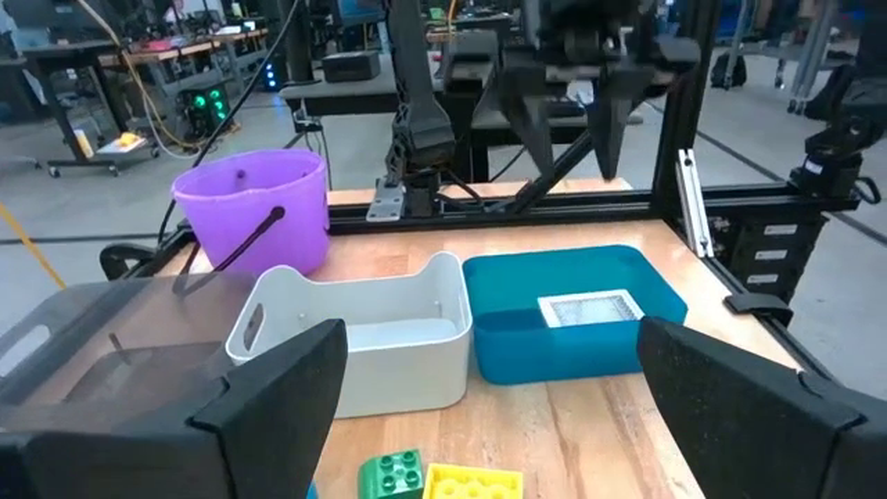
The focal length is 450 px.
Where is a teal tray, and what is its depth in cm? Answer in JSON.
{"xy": [528, 351], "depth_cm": 38.4}
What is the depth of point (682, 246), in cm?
59.6
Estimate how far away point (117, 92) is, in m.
4.04
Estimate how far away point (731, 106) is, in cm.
418.1
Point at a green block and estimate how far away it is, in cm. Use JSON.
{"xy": [390, 478], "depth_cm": 31.1}
